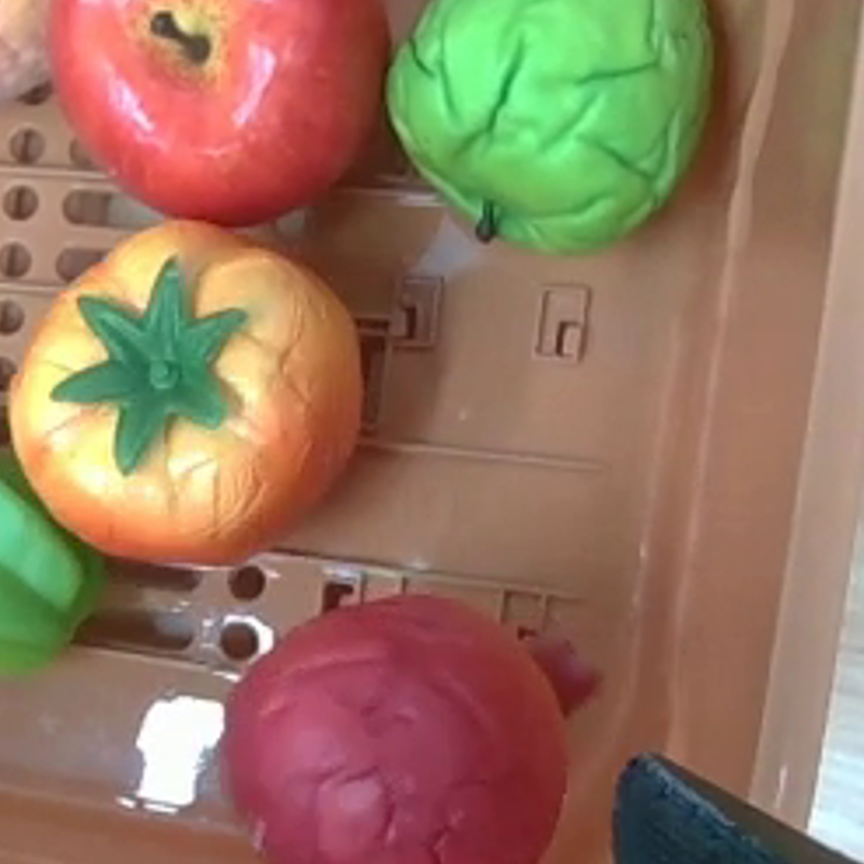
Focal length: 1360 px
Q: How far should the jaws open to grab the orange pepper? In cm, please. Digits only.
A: 7.9
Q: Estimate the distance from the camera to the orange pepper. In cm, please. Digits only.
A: 29.3
